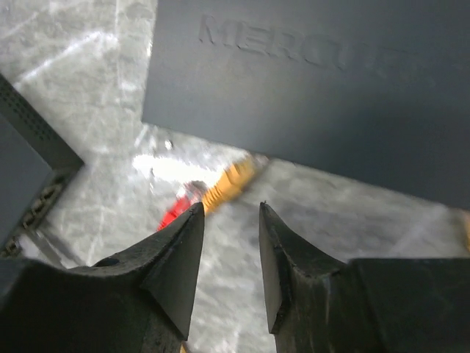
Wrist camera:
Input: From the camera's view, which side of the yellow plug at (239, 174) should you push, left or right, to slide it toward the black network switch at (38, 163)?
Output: right
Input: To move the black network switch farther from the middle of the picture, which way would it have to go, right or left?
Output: left
